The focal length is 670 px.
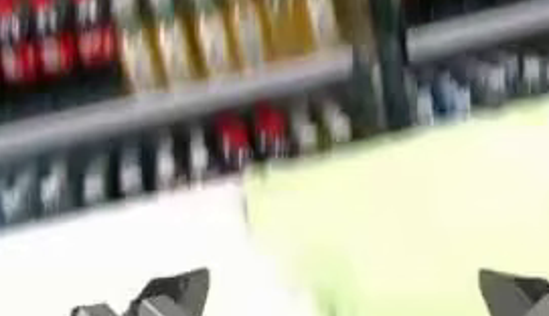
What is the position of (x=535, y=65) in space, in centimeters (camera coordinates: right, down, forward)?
(55.7, -19.6, 139.0)

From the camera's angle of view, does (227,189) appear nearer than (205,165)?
Yes

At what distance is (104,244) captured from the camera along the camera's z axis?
538 mm

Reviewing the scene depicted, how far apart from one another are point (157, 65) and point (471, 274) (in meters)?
0.978

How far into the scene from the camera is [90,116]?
1.260 m

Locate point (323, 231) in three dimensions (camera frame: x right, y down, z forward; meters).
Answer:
(0.036, 0.053, 0.488)

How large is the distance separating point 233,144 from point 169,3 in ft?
0.999

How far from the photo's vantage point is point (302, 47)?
1.316m

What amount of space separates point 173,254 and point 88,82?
865mm

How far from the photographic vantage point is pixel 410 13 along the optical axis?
4.337 feet

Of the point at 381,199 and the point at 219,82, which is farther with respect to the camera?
the point at 219,82

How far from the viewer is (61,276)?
0.503 meters

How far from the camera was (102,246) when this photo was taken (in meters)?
0.535

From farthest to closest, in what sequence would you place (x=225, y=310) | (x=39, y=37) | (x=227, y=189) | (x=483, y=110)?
(x=483, y=110) > (x=39, y=37) > (x=227, y=189) > (x=225, y=310)

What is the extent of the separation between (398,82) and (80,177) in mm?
680

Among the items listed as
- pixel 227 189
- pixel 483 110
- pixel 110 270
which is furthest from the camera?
pixel 483 110

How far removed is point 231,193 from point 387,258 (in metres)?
0.186

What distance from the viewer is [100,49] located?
1256 millimetres

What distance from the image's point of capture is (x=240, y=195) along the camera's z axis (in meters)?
0.574

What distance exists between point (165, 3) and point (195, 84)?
163mm

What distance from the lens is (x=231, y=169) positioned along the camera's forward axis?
53.19 inches

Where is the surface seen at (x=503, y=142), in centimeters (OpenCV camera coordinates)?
(19.4, -1.3, 55.7)

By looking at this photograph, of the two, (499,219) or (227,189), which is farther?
(227,189)
